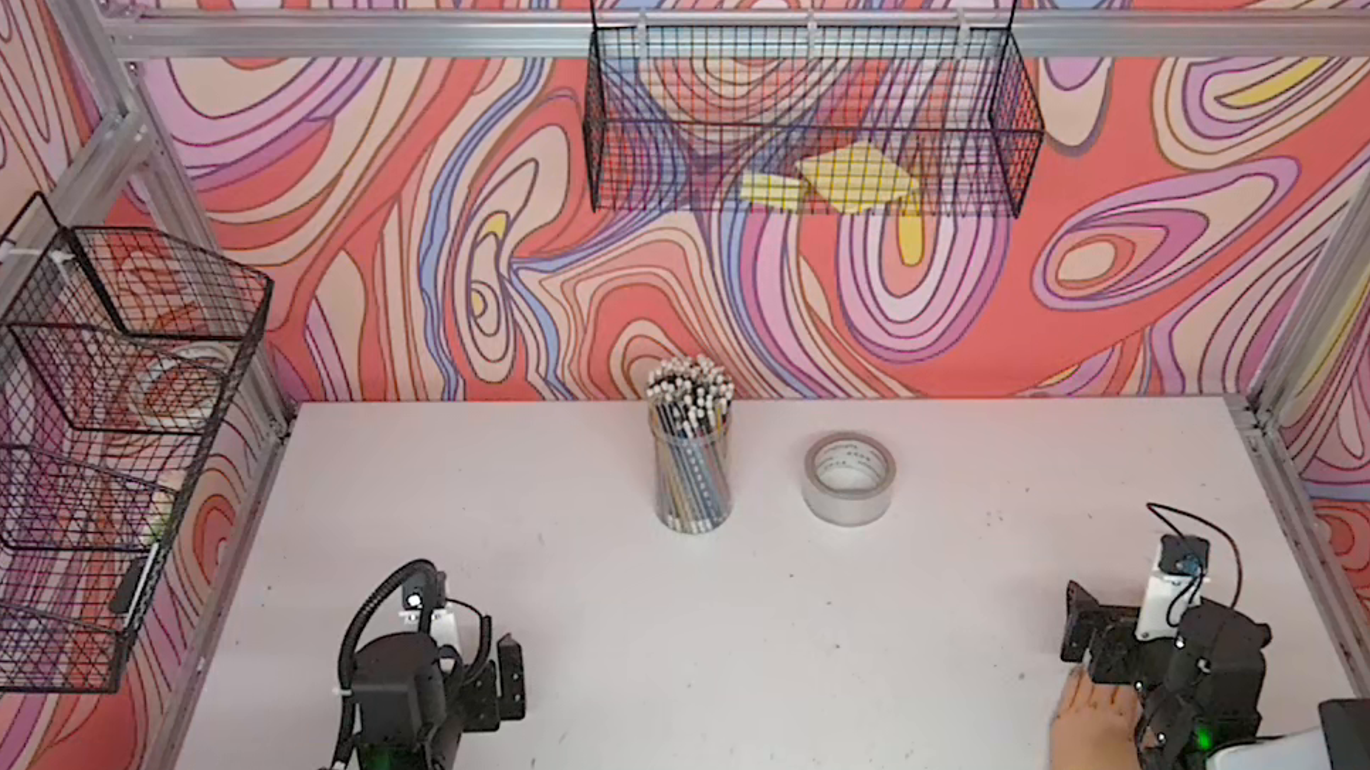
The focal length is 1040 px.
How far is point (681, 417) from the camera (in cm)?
98.4
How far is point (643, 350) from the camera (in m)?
1.210
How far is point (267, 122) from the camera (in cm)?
99.0
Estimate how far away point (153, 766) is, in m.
0.995
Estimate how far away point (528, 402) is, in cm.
125.4
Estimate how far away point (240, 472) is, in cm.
119.7
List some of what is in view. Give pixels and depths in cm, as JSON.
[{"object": "yellow sticky notes", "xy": [848, 177], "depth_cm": 93.2}, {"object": "clear tape roll", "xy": [845, 477], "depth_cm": 115.1}]
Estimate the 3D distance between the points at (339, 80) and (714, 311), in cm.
44.0
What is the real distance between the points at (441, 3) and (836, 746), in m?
0.753
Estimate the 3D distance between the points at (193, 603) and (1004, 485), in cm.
87.8
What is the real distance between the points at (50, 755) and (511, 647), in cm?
38.6
